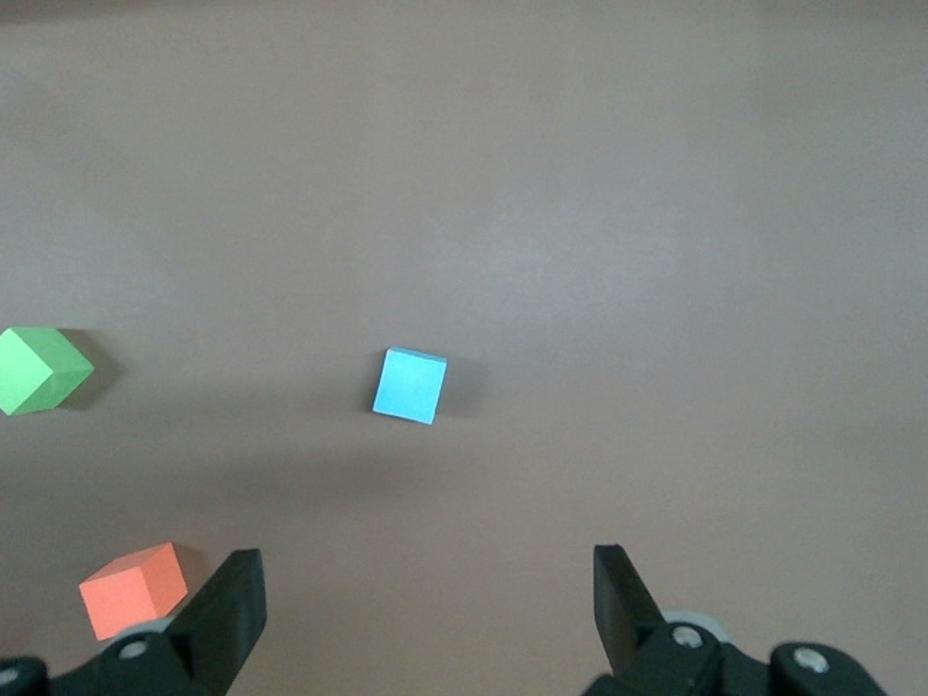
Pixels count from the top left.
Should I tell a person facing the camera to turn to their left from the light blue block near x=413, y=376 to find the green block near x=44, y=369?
no

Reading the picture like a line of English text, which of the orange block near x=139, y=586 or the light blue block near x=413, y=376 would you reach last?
the light blue block

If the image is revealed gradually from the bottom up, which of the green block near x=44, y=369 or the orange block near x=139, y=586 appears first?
the orange block

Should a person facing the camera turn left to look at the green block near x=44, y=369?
no

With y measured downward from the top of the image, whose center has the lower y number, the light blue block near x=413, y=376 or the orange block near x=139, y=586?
the light blue block

